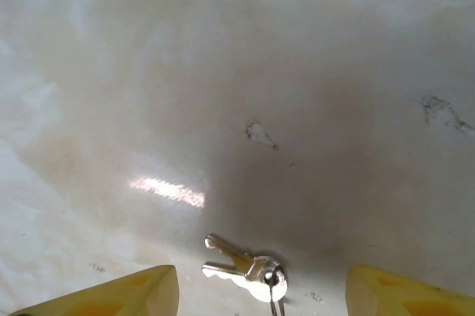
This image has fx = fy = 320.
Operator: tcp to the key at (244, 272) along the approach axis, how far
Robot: About 1.5 centimeters
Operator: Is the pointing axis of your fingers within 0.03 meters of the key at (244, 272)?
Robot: Yes
